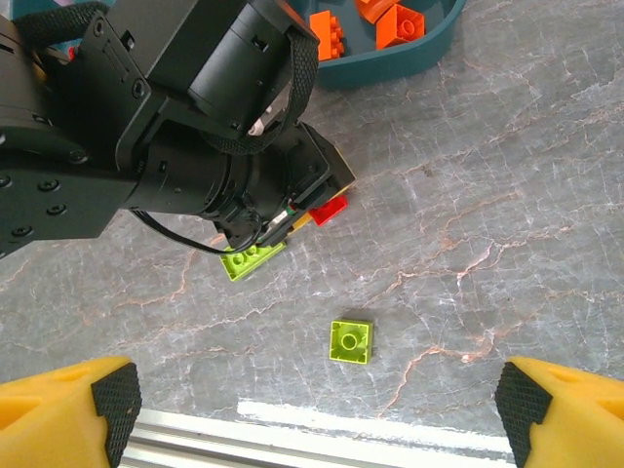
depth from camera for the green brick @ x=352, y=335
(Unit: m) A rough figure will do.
0.31
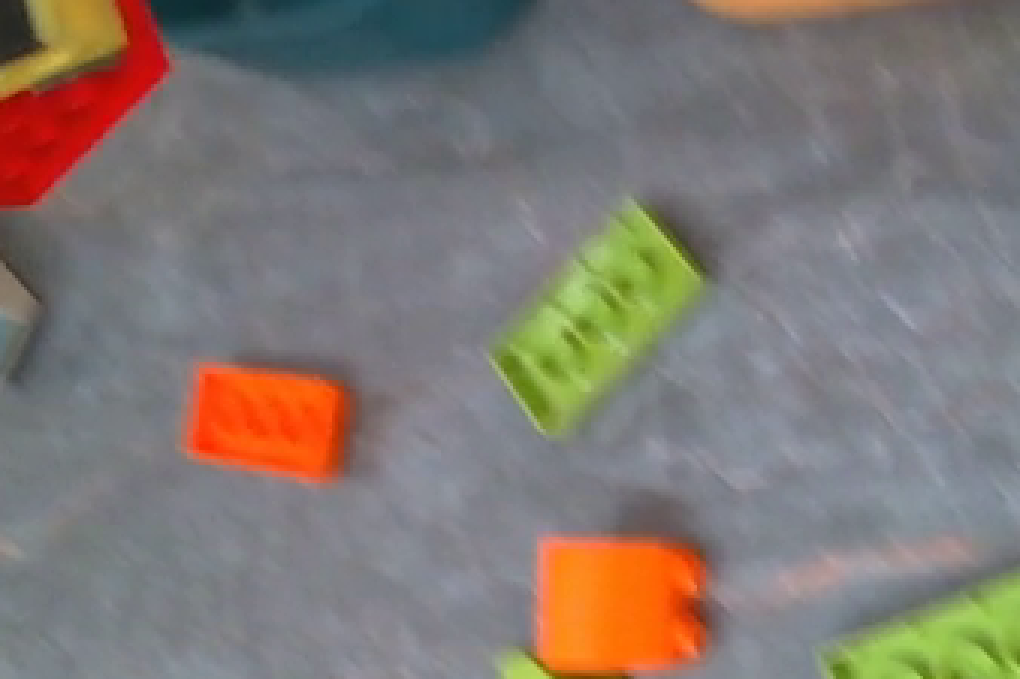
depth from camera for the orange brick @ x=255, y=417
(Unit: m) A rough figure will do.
0.40
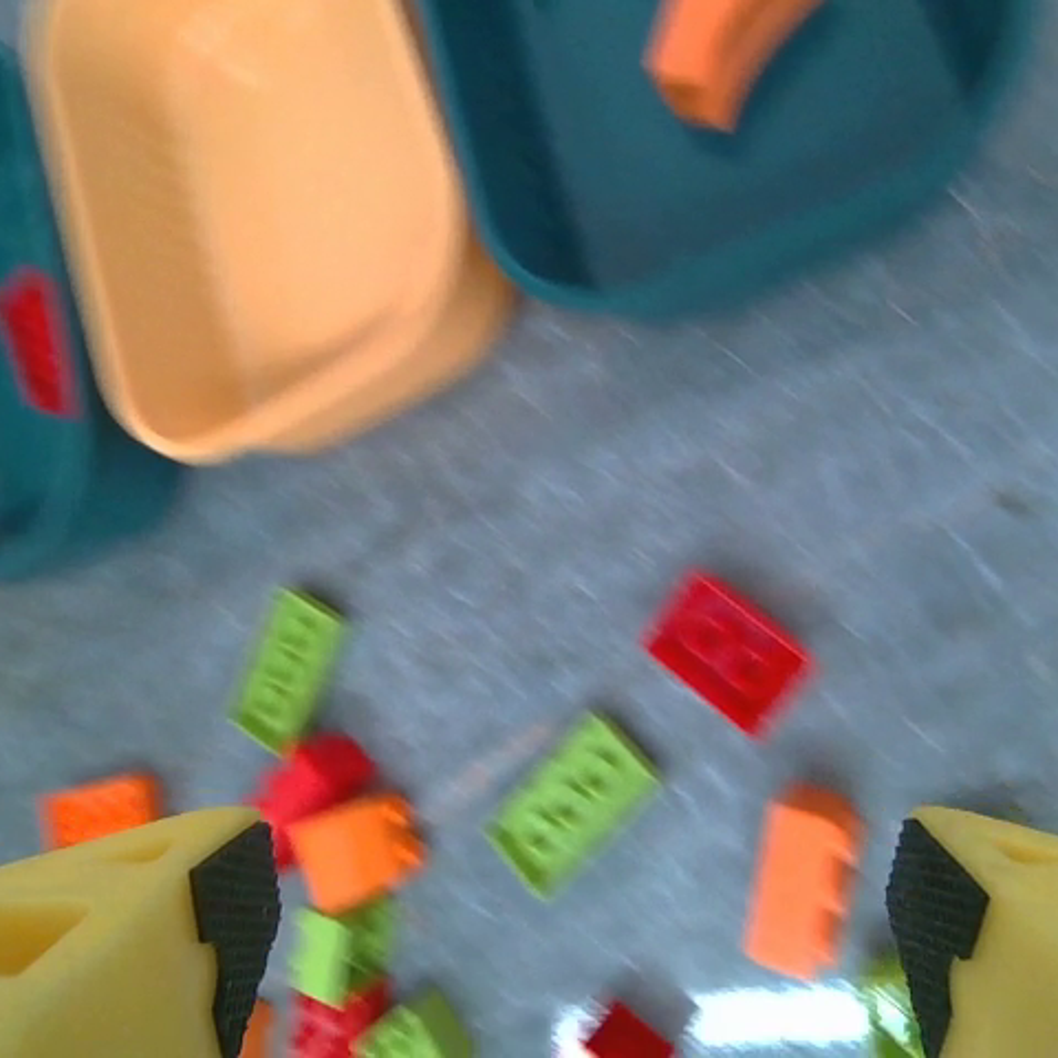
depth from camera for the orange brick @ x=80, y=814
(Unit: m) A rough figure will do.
0.40
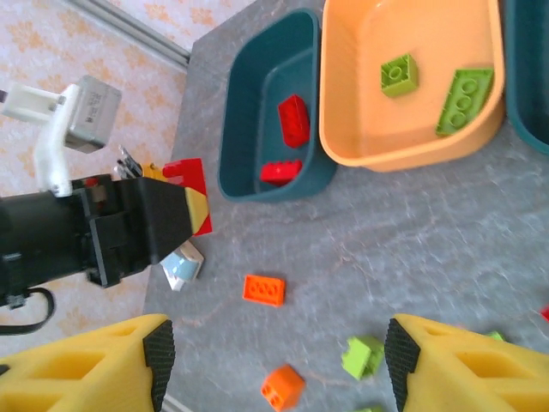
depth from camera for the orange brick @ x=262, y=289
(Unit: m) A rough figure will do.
0.43
